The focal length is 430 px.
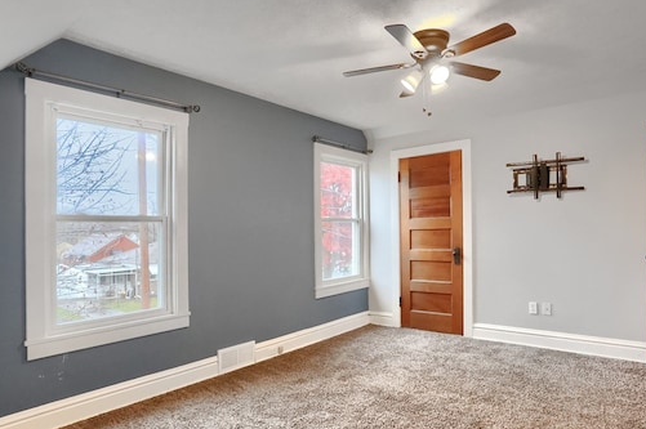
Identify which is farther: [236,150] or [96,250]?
[236,150]

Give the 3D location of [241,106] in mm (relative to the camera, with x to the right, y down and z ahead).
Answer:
(-709, -941, 3792)

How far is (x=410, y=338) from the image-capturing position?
458cm

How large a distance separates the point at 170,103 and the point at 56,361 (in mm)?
1899

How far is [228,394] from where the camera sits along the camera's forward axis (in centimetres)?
304

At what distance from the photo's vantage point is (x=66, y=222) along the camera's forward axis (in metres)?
2.70

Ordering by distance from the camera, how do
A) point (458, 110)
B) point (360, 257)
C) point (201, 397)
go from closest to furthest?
point (201, 397) < point (458, 110) < point (360, 257)

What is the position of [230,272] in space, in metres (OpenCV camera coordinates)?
(-0.79, 0.49, 3.62)

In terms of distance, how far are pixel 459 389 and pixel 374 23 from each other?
2.54 metres

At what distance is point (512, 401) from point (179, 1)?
3.17 metres

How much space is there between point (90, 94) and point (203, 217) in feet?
3.76

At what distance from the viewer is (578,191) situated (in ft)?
13.2

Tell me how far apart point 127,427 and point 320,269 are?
2466mm

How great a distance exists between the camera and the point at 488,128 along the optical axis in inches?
180

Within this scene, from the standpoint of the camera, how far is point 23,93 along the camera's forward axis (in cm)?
251

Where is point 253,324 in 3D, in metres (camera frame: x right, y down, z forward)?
(-0.62, 0.98, 3.80)

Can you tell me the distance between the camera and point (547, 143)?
423 centimetres

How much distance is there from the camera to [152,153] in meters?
3.22

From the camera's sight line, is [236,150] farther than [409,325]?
No

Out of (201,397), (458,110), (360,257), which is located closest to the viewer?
(201,397)

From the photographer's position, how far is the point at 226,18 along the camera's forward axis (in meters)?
2.48

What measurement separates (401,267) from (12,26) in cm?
425
